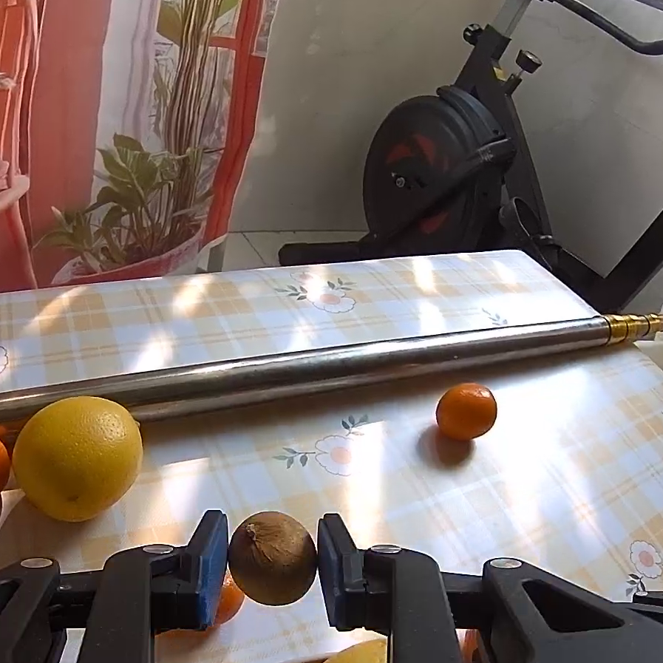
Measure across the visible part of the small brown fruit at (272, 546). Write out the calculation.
Real span ≈ 2.5 cm
Endpoints: (272, 511), (272, 605)
Span in the image = 605 - 511 = 94 px
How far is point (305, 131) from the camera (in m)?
1.356
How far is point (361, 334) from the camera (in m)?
0.405
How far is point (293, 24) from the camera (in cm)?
113.2
